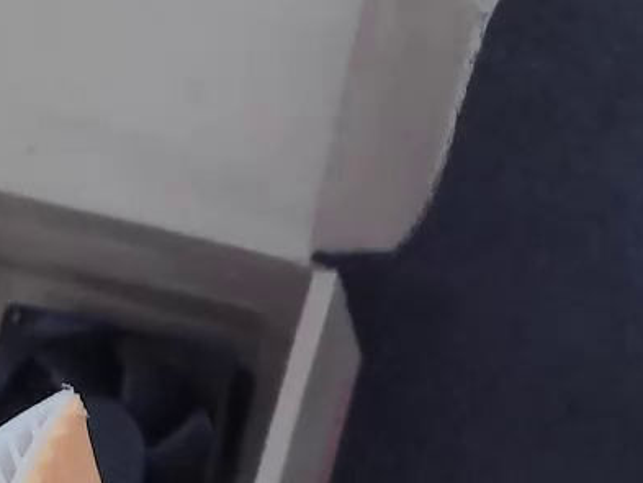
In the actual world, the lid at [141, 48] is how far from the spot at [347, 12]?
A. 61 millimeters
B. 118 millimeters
A.
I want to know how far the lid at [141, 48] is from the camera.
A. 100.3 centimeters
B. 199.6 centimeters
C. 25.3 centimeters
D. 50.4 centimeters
C.
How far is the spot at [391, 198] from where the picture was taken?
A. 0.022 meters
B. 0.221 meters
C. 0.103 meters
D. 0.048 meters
B.
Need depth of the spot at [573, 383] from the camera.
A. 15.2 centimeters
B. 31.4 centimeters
B.
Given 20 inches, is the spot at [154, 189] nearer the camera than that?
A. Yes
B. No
A.
